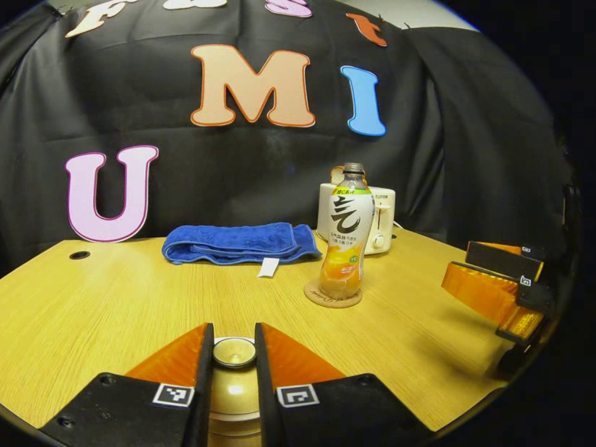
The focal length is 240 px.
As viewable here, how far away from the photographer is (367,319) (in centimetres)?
28.9

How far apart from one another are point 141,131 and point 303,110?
520mm

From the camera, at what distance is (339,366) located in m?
0.194

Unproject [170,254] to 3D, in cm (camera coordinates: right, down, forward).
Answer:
(-26.6, 7.6, 42.9)

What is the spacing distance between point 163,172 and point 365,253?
61.4 cm

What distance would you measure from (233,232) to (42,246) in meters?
0.646

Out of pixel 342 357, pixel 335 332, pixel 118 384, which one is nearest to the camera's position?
pixel 118 384

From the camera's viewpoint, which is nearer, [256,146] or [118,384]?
[118,384]

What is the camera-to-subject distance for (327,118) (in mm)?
734

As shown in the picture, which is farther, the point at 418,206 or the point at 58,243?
the point at 418,206

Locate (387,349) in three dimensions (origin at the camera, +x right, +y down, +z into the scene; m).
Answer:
(0.118, 0.162, 0.222)

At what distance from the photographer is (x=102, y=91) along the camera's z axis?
0.426m

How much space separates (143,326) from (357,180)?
0.356 m

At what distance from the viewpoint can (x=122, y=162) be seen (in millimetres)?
527

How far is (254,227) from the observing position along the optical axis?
1.981 feet

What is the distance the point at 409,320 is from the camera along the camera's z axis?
285 mm

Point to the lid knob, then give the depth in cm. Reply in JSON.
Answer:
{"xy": [234, 352], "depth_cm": 12.0}

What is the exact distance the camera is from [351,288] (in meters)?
0.331
